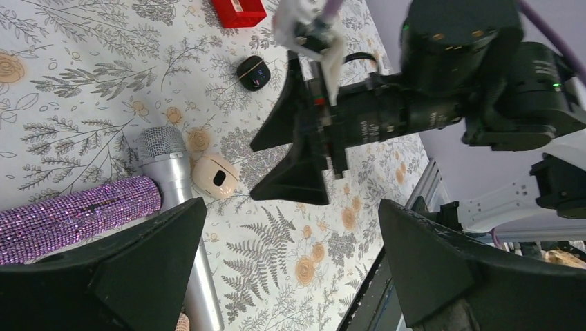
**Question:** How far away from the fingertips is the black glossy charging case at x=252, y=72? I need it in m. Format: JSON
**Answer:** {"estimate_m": 0.308}

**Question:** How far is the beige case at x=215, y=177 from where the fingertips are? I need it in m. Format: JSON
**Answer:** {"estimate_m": 0.204}

